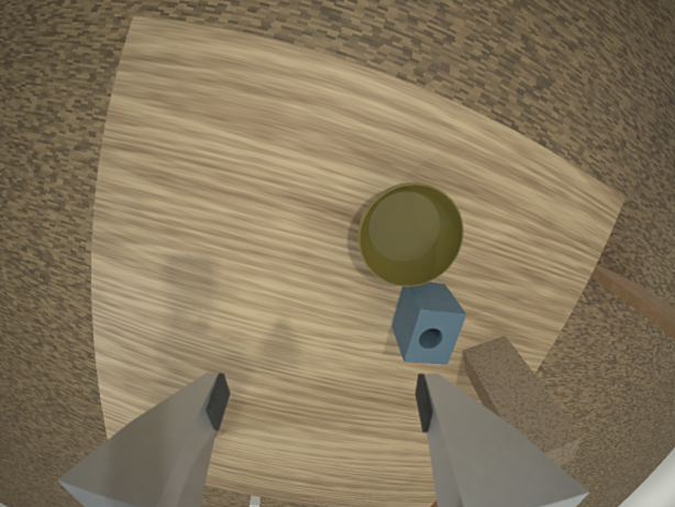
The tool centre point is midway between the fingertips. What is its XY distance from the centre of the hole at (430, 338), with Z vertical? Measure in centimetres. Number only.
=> 19.0
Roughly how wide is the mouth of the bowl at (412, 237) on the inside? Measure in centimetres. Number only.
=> 11.4
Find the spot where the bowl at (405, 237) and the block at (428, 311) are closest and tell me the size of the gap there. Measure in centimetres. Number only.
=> 1.1
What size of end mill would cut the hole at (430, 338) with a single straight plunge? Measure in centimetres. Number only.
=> 2.8
